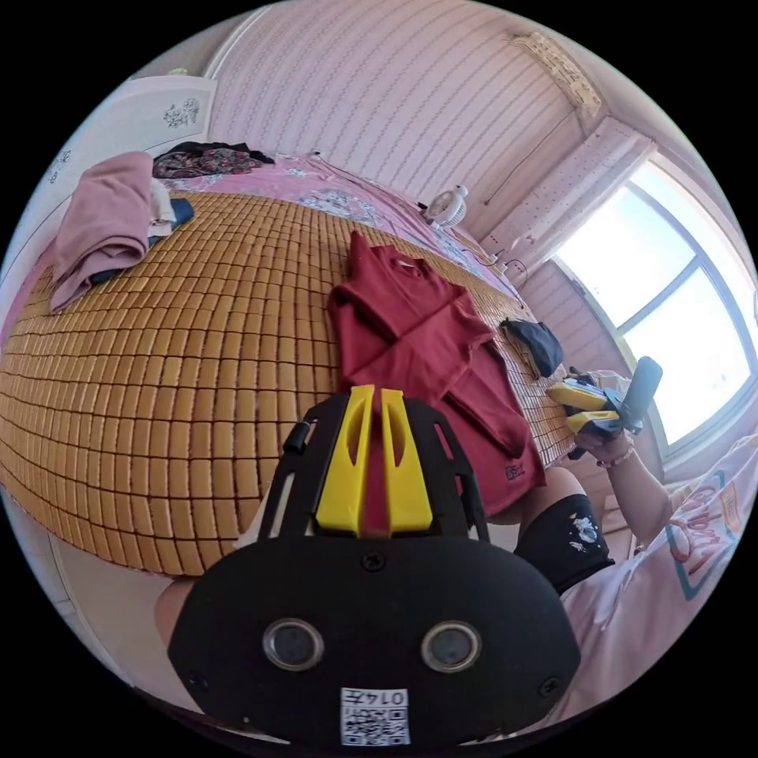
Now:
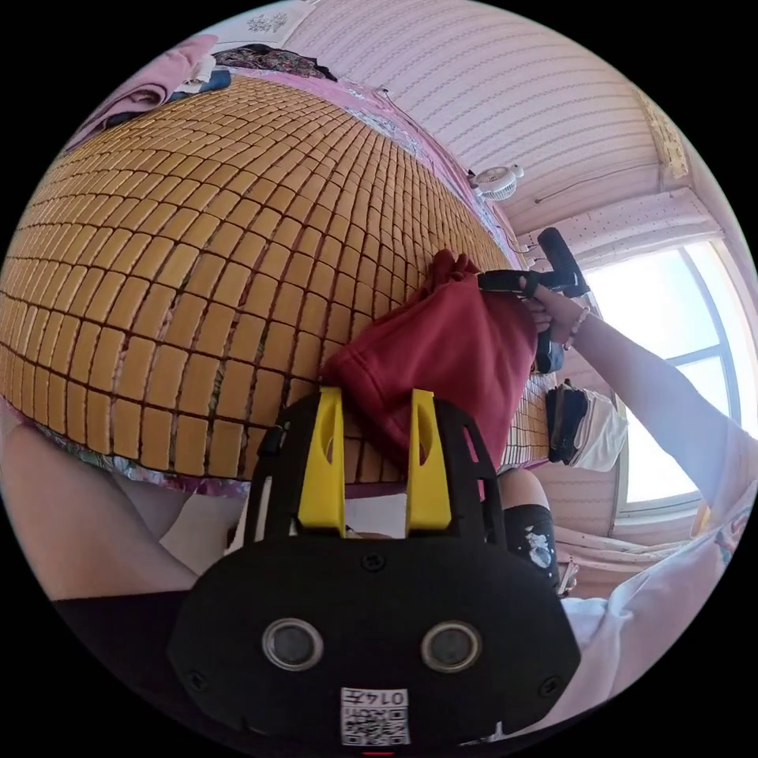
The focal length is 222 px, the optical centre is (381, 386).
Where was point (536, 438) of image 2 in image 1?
[559, 434]
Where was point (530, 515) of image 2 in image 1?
[572, 504]
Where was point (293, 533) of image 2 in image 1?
on the gripper
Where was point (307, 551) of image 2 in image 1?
on the gripper
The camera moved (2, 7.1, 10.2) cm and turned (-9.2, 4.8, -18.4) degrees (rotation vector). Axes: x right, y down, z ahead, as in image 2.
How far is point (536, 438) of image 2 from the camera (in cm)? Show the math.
Same point in image 1: (559, 434)
Lens distortion: too large to triangulate
Depth ≈ 50.8 cm
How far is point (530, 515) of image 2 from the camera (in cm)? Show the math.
Same point in image 1: (572, 504)
Lens distortion: too large to triangulate
Depth ≈ 28.3 cm
